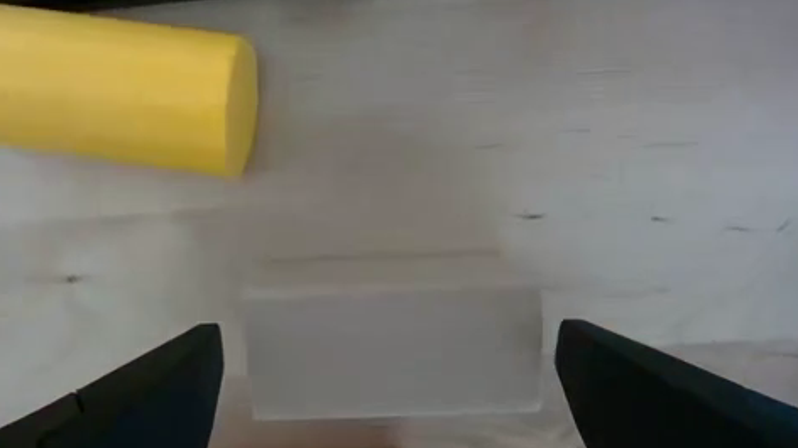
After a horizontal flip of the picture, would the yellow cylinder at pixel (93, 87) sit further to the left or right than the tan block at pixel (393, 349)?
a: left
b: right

b

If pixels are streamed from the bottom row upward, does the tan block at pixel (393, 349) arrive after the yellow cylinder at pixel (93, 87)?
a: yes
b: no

b

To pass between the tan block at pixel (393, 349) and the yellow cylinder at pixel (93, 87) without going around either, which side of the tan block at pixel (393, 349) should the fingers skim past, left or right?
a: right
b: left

b

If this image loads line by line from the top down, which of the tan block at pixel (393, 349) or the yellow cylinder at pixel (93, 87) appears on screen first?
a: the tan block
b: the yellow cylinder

b

